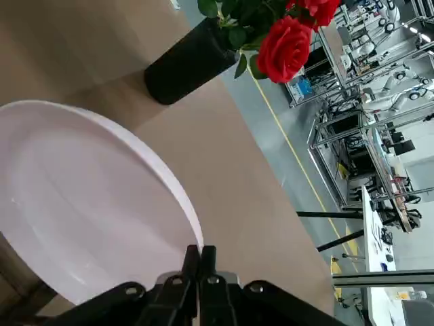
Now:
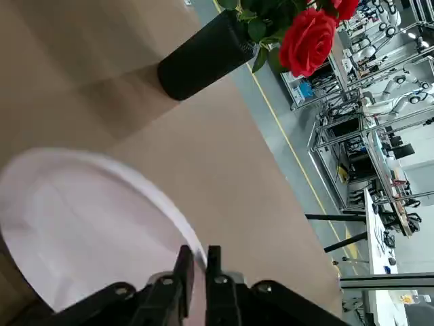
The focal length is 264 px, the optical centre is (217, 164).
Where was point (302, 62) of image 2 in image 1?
[280, 69]
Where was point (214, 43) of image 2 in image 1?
[197, 50]
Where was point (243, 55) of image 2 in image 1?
[225, 61]
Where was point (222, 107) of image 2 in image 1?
[211, 110]
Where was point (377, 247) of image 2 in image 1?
[374, 244]
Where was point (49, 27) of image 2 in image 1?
[33, 38]
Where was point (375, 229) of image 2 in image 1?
[372, 226]
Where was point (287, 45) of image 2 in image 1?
[264, 52]
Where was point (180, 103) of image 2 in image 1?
[168, 107]
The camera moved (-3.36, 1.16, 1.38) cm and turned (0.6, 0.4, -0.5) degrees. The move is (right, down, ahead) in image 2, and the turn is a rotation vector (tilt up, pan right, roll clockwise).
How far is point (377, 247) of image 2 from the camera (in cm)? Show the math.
Match in image 1: (374, 244)
Lens distortion: small
With the camera's turn undone = (374, 244) rotated by (-0.6, -0.4, 0.5) degrees = (371, 248)
Shift in x = 371 - 377 = -6 px, too small to triangulate
Depth by eye ~ 178.4 cm
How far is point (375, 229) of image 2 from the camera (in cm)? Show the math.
Match in image 1: (372, 226)
Lens distortion: small
With the camera's turn undone = (372, 226) rotated by (-0.6, -0.4, 0.5) degrees = (369, 230)
Shift in x = 369 - 375 = -6 px, too small to triangulate
Depth by eye ~ 191.9 cm
